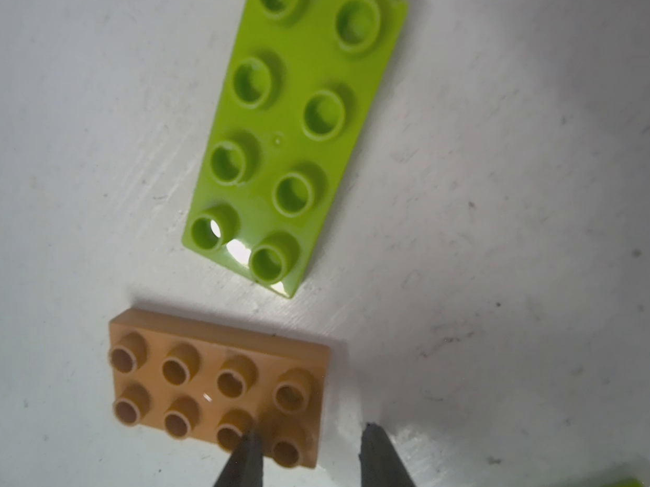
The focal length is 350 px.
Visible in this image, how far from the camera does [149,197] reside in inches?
3.57

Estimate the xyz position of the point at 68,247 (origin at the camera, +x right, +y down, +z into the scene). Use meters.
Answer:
(-0.078, 0.001, 0.096)

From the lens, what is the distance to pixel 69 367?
4.21 inches

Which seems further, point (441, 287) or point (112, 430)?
point (112, 430)

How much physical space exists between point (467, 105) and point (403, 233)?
2.9 centimetres

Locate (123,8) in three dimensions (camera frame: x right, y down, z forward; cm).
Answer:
(-5.0, -5.4, 7.8)

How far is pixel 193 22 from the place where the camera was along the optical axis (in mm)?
78

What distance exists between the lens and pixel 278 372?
3.64 inches

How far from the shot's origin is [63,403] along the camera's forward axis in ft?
0.364

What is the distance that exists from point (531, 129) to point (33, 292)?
0.470ft

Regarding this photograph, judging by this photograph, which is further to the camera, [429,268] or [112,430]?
[112,430]

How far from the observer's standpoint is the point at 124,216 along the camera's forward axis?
0.303 ft

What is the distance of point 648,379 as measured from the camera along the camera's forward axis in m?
0.095

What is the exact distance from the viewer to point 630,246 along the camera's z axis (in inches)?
3.43

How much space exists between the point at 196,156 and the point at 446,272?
6.8cm

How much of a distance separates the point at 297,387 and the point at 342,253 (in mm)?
33

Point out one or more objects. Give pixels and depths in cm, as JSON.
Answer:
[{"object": "brown brick", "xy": [218, 389], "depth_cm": 9.2}]
